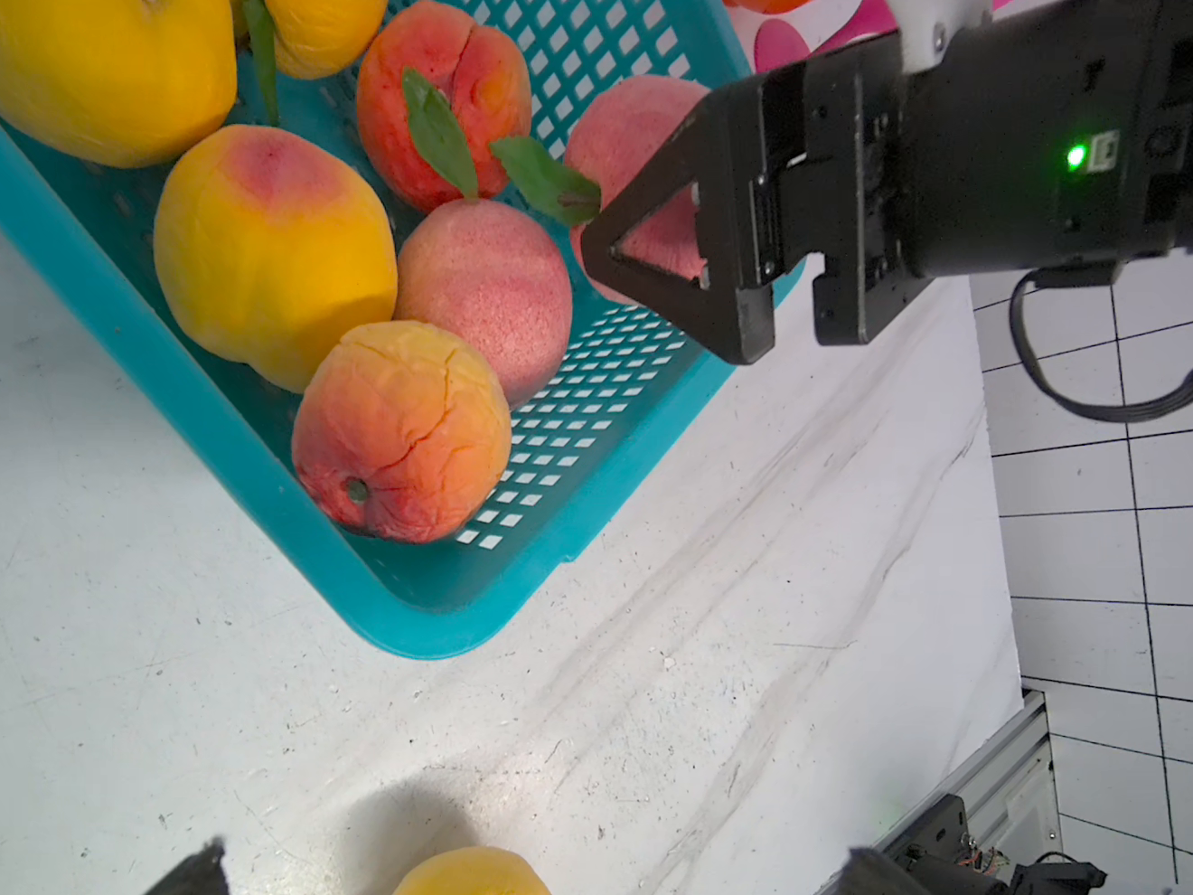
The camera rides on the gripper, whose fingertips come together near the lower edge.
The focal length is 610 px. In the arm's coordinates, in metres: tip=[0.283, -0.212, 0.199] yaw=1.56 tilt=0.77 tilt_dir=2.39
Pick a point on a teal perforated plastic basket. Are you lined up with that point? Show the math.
Teal perforated plastic basket: at (427, 599)
Spot straight below the gripper: (268, 693)
Error right in the image ≈ 0.025 m
Error up in the image ≈ 0.037 m
Image right, in the arm's axes = (cos(yaw), sin(yaw)) = (cos(1.56), sin(1.56)) = (0.011, 1.000)
Image up, in the arm's axes = (-sin(yaw), cos(yaw)) = (-1.000, 0.011)
Move = error right × image right + error up × image up = 0.025 × (0.011, 1.000) + 0.037 × (-1.000, 0.011) = (-0.037, 0.025) m
New position = tip + move = (0.283, -0.212) + (-0.037, 0.025) = (0.246, -0.187) m
Length of the move = √((-0.037)² + 0.025²) = 0.045 m
Lined up (within 0.02 m)? 0.045 ≥ 0.02, so no
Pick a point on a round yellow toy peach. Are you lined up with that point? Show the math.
Round yellow toy peach: at (270, 222)
Spot straight below the gripper: (268, 693)
Error right in the image ≈ -0.019 m
Error up in the image ≈ 0.144 m
Image right, in the arm's axes = (cos(yaw), sin(yaw)) = (cos(1.56), sin(1.56)) = (0.011, 1.000)
Image up, in the arm's axes = (-sin(yaw), cos(yaw)) = (-1.000, 0.011)
Move = error right × image right + error up × image up = -0.019 × (0.011, 1.000) + 0.144 × (-1.000, 0.011) = (-0.144, -0.017) m
New position = tip + move = (0.283, -0.212) + (-0.144, -0.017) = (0.139, -0.229) m
Length of the move = √((-0.144)² + (-0.017)²) = 0.145 m
Lined up (within 0.02 m)? 0.145 ≥ 0.02, so no
